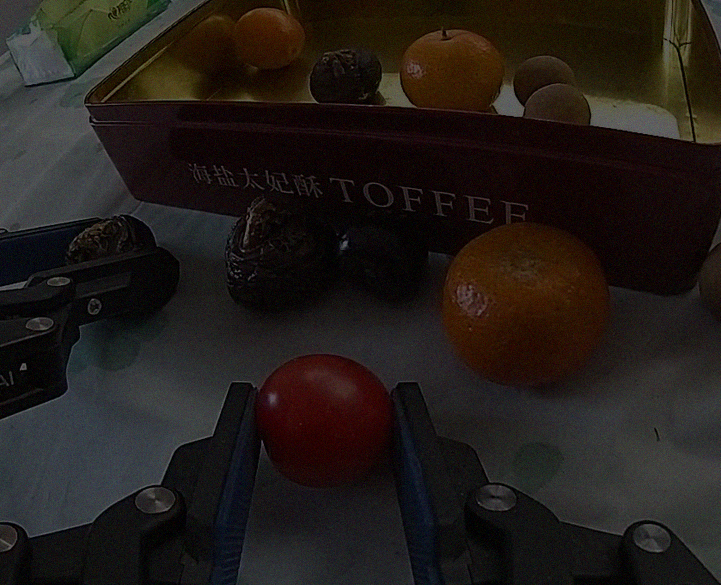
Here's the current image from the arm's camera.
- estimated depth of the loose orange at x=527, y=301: 0.111 m
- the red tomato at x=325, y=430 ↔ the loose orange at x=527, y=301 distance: 0.051 m
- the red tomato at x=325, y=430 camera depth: 0.105 m
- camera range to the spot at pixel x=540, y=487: 0.110 m
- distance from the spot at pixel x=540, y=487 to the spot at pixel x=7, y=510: 0.154 m
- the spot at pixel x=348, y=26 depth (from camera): 0.290 m
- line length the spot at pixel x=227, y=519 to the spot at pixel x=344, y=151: 0.104 m
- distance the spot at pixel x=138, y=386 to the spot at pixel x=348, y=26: 0.243 m
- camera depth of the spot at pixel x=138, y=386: 0.152 m
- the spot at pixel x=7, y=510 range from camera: 0.130 m
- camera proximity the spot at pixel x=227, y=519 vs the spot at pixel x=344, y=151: The spot at pixel x=227, y=519
